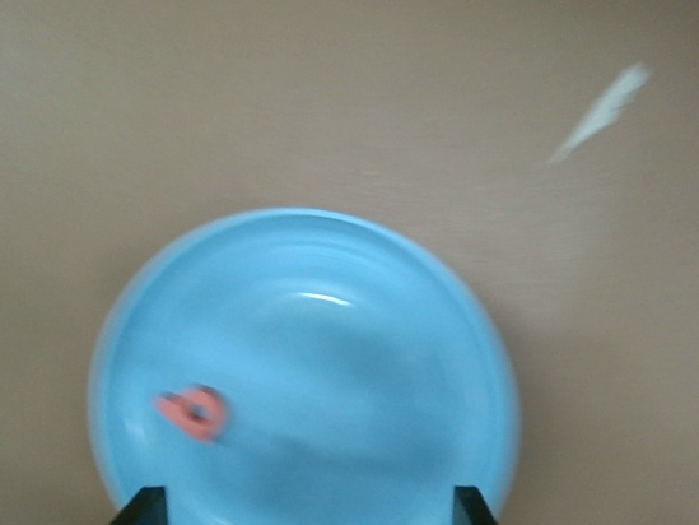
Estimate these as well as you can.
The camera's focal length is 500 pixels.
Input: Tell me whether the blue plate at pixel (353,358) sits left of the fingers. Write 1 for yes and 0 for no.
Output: 0
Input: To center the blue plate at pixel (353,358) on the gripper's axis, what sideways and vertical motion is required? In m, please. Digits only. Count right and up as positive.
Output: [0.015, 0.032]
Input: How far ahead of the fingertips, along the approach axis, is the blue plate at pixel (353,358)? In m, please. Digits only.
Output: 0.084
